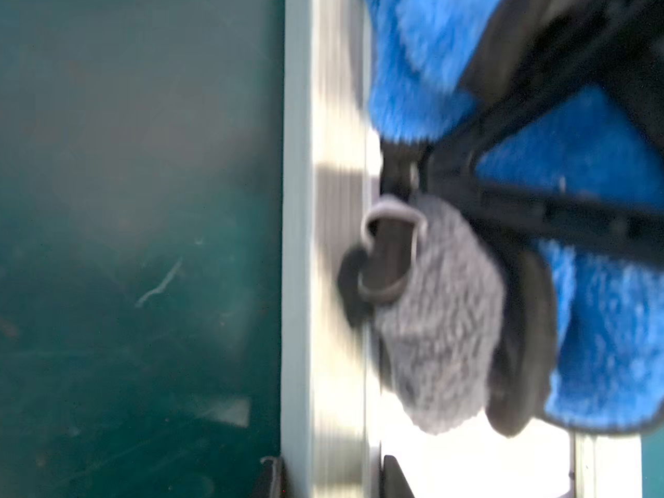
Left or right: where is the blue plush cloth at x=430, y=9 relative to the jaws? Right
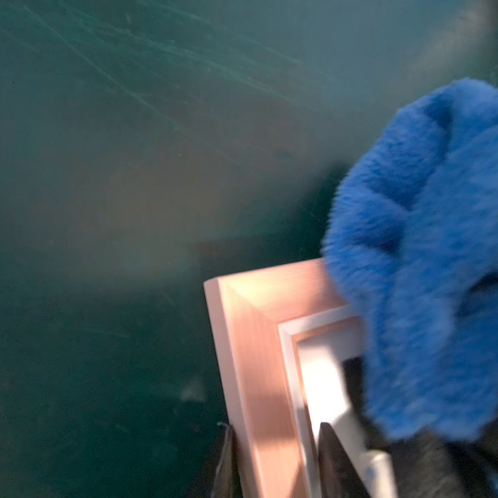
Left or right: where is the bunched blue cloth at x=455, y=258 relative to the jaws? Right
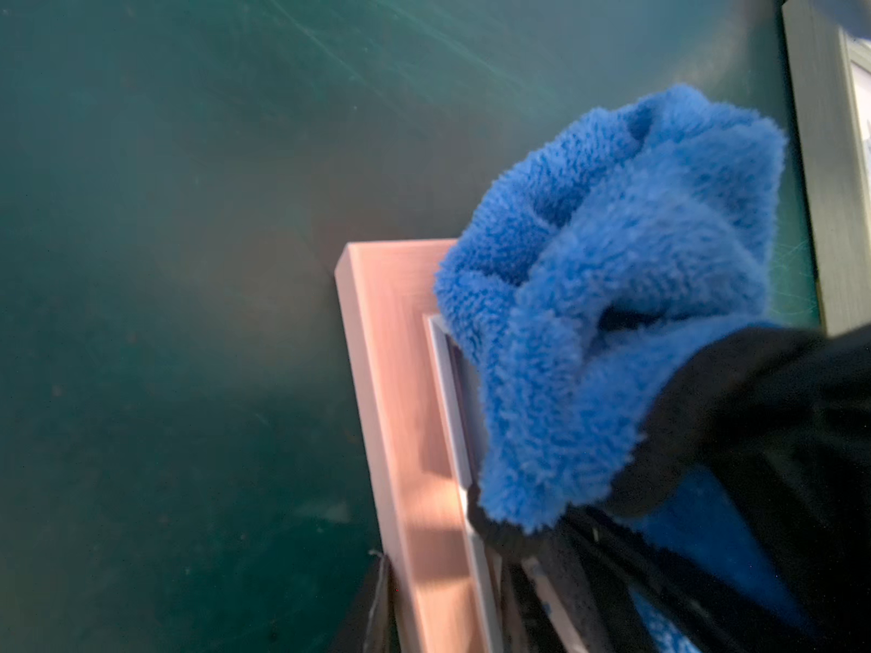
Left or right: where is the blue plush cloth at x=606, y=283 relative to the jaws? Right
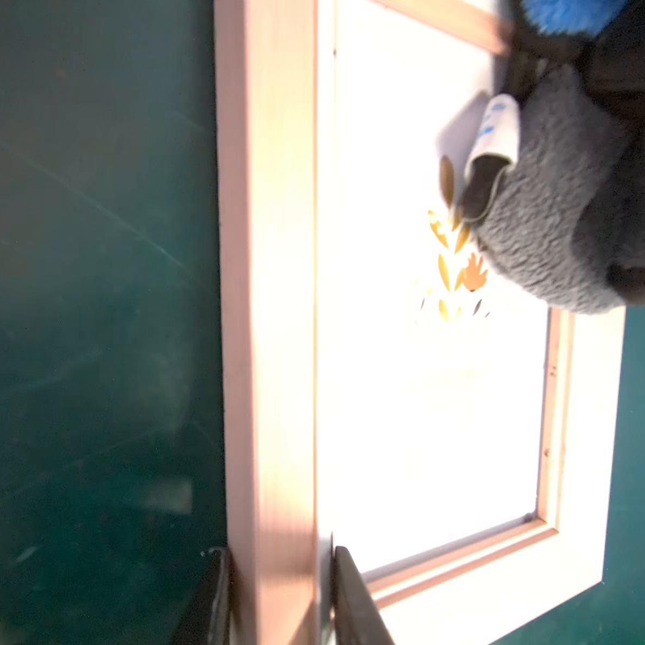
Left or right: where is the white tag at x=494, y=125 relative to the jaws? Right
